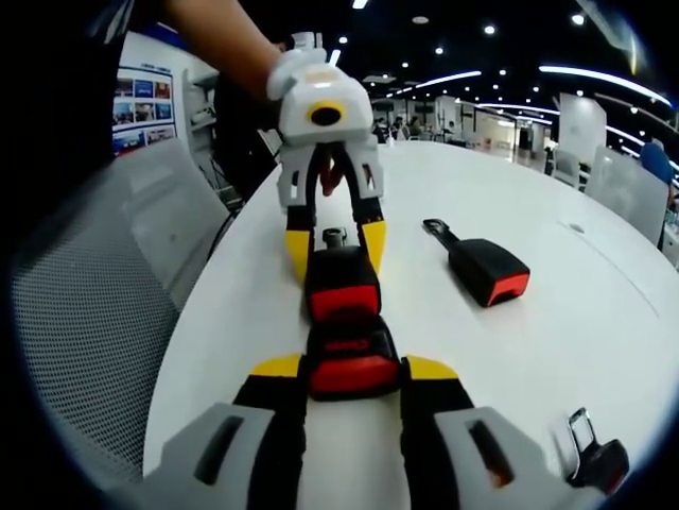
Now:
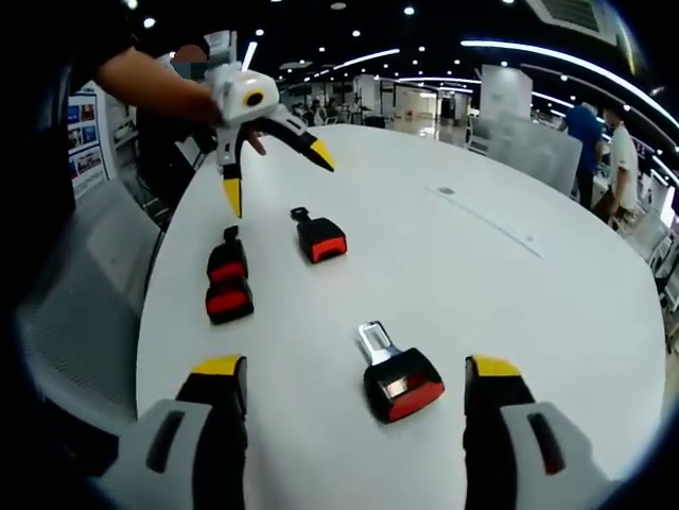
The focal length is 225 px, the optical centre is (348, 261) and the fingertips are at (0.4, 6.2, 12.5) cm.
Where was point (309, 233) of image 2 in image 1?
[476, 259]
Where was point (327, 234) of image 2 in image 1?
[508, 266]
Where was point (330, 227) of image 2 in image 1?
[506, 256]
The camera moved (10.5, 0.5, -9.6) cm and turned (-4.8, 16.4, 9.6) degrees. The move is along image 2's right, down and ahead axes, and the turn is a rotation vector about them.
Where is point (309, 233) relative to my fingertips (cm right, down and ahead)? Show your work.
Same point in image 1: (476, 259)
Lens distortion: too large to triangulate
Depth: about 27.6 cm
Right of the camera = (x - centre x) * depth / focal length = (309 - 348) * 27.6 / 225 = -4.8 cm
Down from the camera = (y - centre y) * depth / focal length = (233 - 261) * 27.6 / 225 = -3.4 cm
Offset = (right, down, depth) - fingertips = (-4.8, -3.4, 27.6) - (0.4, 6.2, 12.5) = (-5.2, -9.6, 15.1) cm
Would the fingertips close on that exact spot? no
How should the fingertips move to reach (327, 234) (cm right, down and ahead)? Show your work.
Same point in image 1: (508, 266)
Lens distortion: too large to triangulate
Depth: about 27.0 cm
Right of the camera = (x - centre x) * depth / focal length = (327 - 348) * 27.0 / 225 = -2.5 cm
Down from the camera = (y - centre y) * depth / focal length = (234 - 261) * 27.0 / 225 = -3.2 cm
Offset = (right, down, depth) - fingertips = (-2.5, -3.2, 27.0) - (0.4, 6.2, 12.5) = (-2.9, -9.4, 14.5) cm
Would the fingertips close on that exact spot? no
